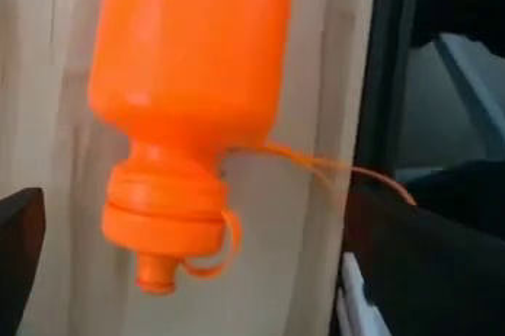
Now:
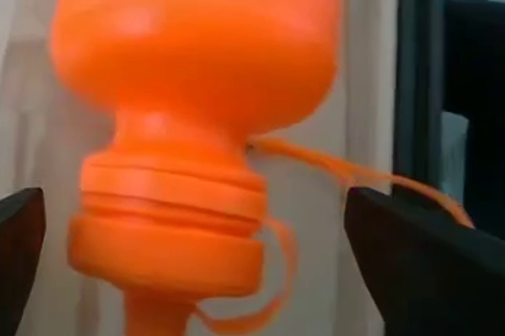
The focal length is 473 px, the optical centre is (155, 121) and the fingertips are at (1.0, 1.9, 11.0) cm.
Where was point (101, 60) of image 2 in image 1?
[119, 113]
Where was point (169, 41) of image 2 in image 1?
[157, 111]
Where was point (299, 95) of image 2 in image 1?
[248, 134]
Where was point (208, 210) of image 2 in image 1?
[178, 208]
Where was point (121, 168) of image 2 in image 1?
[129, 180]
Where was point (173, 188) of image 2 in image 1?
[158, 195]
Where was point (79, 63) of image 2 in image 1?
[106, 112]
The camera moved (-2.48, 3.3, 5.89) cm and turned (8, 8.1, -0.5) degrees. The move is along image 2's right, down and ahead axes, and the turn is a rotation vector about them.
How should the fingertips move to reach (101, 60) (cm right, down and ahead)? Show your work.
Match in image 1: (119, 113)
Lens distortion: small
Without the rotation = (119, 113) rotated by (-8, -8.1, 0.5) degrees = (50, 179)
Parallax in y = 179 − 60 = 119 px
Pixels from centre = 179 − 121 = 58 px
Depth = (focal length × move down − pixels from centre × move ahead) / parallax = (473 × 3.3 − 58 × 5.89) / 119 = (1560.9 − 341.62) / 119 = 1219.28 / 119 = 10.2 cm
Right of the camera = (x − centre x) × depth / focal length = (101 − 155) × 10.2 / 473 = -1.2 cm
Down from the camera = (y − centre y) × depth / focal length = (60 − 121) × 10.2 / 473 = -1.3 cm
Offset = (right, down, depth) − fingertips = (-1.2, -1.3, 10.2) − (1.0, 1.9, 11.0) = (-2.2, -3.2, -0.8) cm
Is that point where the fingertips would close? no
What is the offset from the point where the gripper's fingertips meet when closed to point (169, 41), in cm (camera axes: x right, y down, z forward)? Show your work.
Match in image 1: (157, 111)
Lens distortion: small
Without the rotation = (157, 111) rotated by (-8, -8.1, 0.5) degrees = (89, 177)
Parallax in y = 177 − 41 = 136 px
Pixels from centre = 177 − 121 = 56 px
Depth = (focal length × move down − pixels from centre × move ahead) / parallax = (473 × 3.3 − 56 × 5.89) / 136 = (1560.9 − 329.84) / 136 = 1231.06 / 136 = 9.1 cm
Right of the camera = (x − centre x) × depth / focal length = (169 − 155) × 9.1 / 473 = 0.3 cm
Down from the camera = (y − centre y) × depth / focal length = (41 − 121) × 9.1 / 473 = -1.5 cm
Offset = (right, down, depth) − fingertips = (0.3, -1.5, 9.1) − (1.0, 1.9, 11.0) = (-0.7, -3.4, -1.9) cm
Is that point where the fingertips would close? no
